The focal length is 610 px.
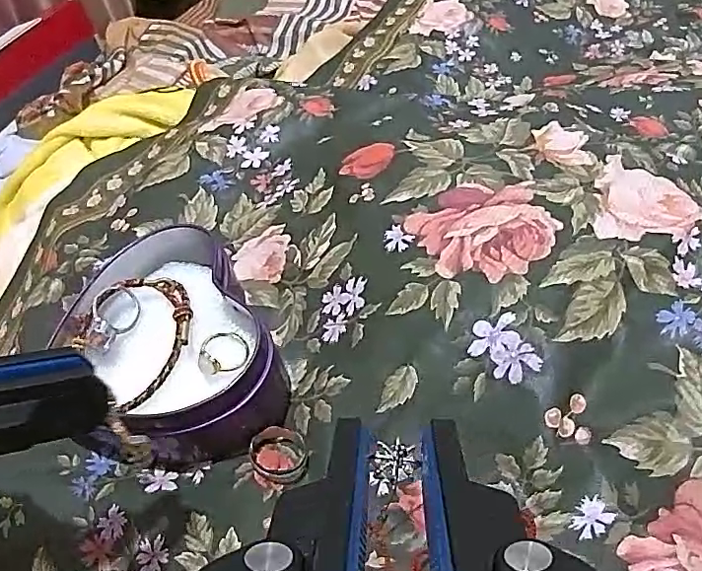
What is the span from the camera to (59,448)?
0.781 ft

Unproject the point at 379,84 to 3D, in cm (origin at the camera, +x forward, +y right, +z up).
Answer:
(50.4, 2.3, 17.2)

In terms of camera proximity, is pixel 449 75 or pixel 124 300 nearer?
pixel 124 300

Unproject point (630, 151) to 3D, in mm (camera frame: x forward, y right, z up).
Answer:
(273, 137, 67)

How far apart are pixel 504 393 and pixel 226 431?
0.10 meters

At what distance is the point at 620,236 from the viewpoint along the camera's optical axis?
23.6 centimetres

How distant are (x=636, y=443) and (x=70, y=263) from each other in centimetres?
29.3

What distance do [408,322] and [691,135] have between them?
0.23 metres

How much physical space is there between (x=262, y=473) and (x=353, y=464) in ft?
0.41

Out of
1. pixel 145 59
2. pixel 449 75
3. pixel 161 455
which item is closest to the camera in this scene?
pixel 161 455

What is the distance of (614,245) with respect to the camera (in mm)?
232

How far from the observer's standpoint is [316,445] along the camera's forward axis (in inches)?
8.93

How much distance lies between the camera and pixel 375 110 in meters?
0.34

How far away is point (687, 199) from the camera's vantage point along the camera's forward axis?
244mm

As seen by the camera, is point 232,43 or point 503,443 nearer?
point 503,443

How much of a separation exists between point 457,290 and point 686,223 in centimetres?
10.4

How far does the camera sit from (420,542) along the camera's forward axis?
19.3 centimetres

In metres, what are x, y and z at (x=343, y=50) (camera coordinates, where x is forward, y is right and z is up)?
(0.568, -0.009, 0.230)

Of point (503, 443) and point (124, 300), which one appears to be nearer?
point (503, 443)

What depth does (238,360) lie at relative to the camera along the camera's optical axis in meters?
0.23

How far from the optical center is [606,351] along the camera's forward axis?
0.671 feet

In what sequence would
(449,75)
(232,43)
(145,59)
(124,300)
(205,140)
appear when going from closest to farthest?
(124,300)
(205,140)
(449,75)
(145,59)
(232,43)

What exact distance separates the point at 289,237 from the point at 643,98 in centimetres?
24.1
